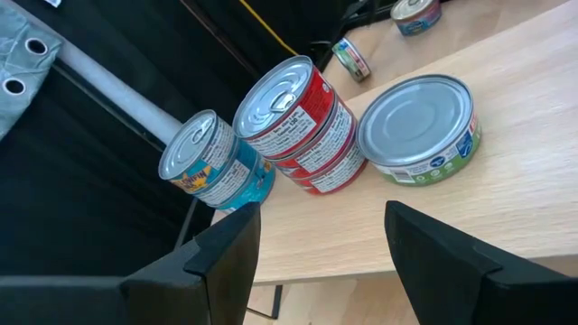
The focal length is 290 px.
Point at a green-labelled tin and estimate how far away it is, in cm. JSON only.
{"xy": [420, 131], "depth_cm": 20.7}
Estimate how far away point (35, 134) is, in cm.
103.3
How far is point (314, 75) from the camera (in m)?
0.219
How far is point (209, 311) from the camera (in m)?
0.061
